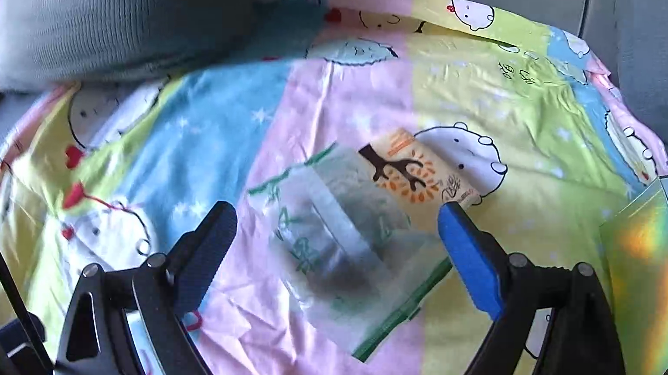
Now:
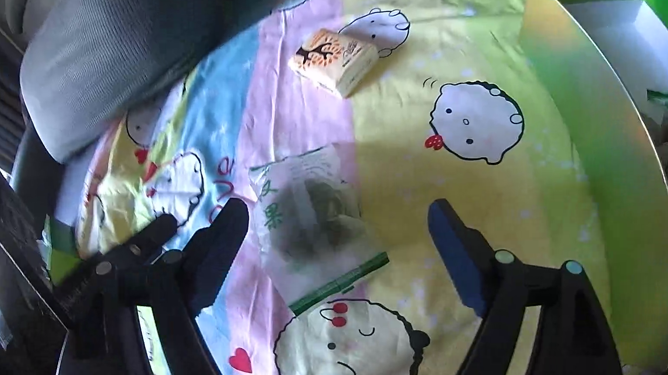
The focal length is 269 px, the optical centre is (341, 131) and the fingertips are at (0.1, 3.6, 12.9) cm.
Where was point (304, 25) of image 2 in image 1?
[357, 99]
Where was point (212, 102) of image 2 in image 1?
[190, 146]
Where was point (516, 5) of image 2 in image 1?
[594, 175]
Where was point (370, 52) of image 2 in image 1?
[472, 200]
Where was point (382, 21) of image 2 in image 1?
[469, 147]
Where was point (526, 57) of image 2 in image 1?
[598, 243]
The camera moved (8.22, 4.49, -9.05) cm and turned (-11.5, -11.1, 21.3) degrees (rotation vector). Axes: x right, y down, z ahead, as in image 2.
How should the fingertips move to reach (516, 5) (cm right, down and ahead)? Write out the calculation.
In image 1: (594, 175)
Lens distortion: too large to triangulate
Depth ~ 20.2 cm
Right of the camera ~ 17.4 cm
Down from the camera ~ -12.5 cm
Offset = (right, down, depth) - fingertips = (17.4, -12.5, 20.2) - (0.1, 3.6, 12.9) = (17.3, -16.1, 7.3) cm
Between the fingers? no
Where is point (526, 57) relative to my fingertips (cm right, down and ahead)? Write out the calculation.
In image 1: (598, 243)
Lens distortion: too large to triangulate
Depth ~ 17.3 cm
Right of the camera ~ 14.9 cm
Down from the camera ~ -5.9 cm
Offset = (right, down, depth) - fingertips = (14.9, -5.9, 17.3) - (0.1, 3.6, 12.9) = (14.8, -9.5, 4.4) cm
Between the fingers? no
